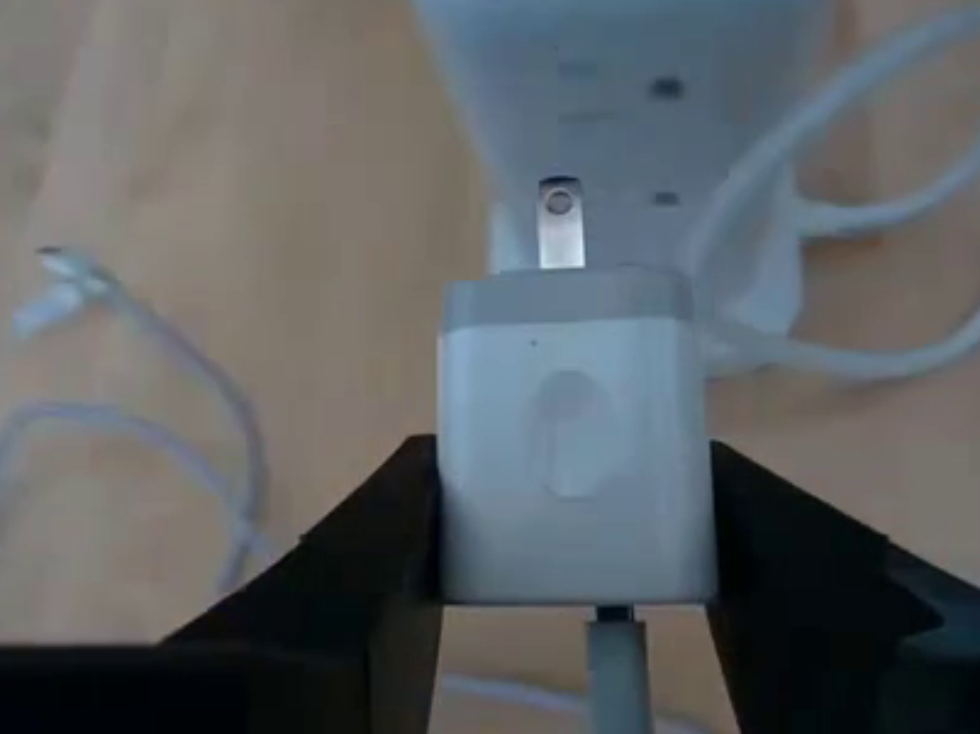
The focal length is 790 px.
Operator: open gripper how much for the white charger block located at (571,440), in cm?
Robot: 3.0
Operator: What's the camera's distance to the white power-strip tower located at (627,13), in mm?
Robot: 113
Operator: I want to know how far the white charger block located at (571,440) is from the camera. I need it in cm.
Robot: 8.9
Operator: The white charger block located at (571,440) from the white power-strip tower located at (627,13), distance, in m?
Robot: 0.064
